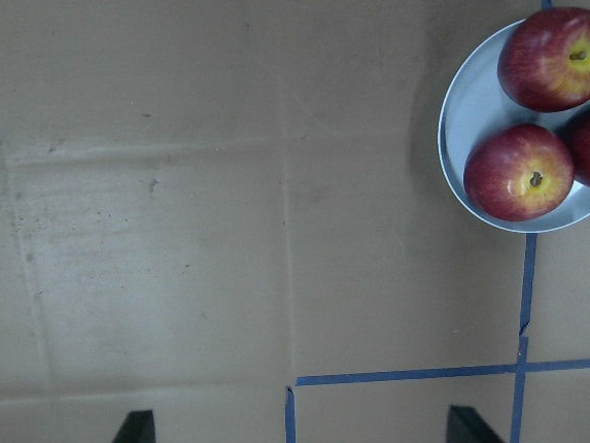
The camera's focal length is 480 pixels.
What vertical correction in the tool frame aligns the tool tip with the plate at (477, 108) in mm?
153 mm up
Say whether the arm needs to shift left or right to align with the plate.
Right
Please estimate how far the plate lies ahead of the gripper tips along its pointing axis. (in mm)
Approx. 278 mm
